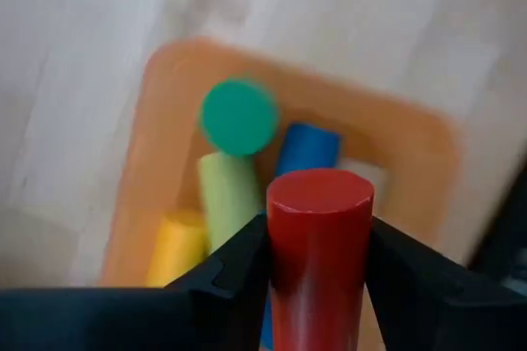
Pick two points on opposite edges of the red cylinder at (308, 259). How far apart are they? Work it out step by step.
Physical span ~ 2.5 cm
Endpoints: (273, 259), (366, 259)
Apparent span = 366 - 273 = 93 px
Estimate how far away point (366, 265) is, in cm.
9.0
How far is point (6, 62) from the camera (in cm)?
17.3
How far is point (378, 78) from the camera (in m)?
0.187
